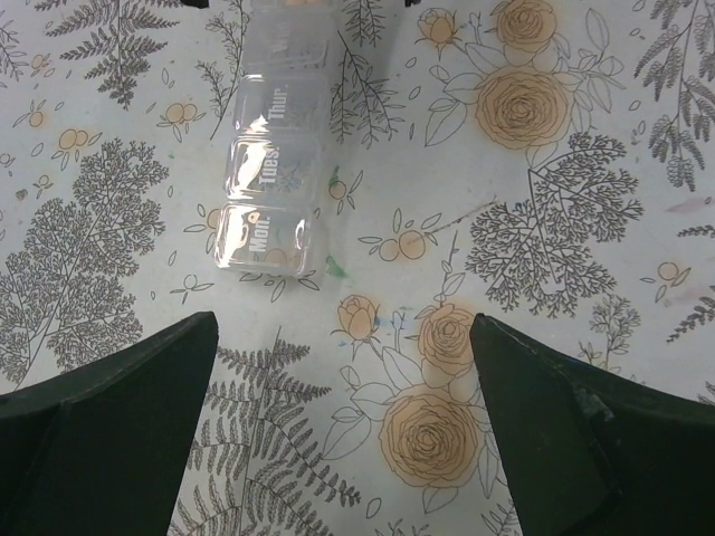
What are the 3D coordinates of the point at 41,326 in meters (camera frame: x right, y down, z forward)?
(-0.148, 0.026, 0.209)

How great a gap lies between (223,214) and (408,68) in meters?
0.108

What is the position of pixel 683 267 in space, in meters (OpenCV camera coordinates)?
(0.133, -0.002, 0.172)

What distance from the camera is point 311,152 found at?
180 mm

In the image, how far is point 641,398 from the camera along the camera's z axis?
78 mm

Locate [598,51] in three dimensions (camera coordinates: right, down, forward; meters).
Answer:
(0.109, -0.097, 0.190)

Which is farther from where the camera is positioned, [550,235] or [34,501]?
[550,235]

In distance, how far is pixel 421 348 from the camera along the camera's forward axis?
18.2 cm

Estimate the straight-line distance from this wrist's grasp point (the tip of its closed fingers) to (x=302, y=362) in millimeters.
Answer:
48

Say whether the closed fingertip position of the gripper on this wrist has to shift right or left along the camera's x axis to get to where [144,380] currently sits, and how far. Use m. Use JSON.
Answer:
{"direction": "left", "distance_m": 0.045}

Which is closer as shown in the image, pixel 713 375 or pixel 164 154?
pixel 713 375

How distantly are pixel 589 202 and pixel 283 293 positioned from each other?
0.443 feet

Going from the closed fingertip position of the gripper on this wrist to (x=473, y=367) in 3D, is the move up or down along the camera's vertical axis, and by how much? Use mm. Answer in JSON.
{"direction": "down", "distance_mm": 21}

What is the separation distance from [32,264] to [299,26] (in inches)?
6.88

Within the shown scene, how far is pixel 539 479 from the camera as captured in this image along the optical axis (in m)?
0.099

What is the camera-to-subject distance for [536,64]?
0.633 feet

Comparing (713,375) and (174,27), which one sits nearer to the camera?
(713,375)

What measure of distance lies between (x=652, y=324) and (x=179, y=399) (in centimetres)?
17.4

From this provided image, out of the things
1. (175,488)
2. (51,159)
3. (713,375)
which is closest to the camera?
(175,488)

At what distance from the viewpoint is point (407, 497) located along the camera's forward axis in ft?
0.569

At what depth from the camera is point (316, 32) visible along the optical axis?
0.203 meters

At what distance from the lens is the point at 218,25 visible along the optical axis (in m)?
0.221

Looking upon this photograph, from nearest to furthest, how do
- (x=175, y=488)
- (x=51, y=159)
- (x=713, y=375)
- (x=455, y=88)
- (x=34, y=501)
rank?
(x=34, y=501)
(x=175, y=488)
(x=713, y=375)
(x=455, y=88)
(x=51, y=159)

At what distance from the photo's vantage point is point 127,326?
0.664ft

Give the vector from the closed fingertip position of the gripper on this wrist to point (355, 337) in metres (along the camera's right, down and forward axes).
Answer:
(0.004, 0.010, 0.037)

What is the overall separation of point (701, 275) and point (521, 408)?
0.118 meters

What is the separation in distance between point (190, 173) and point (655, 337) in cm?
21.3
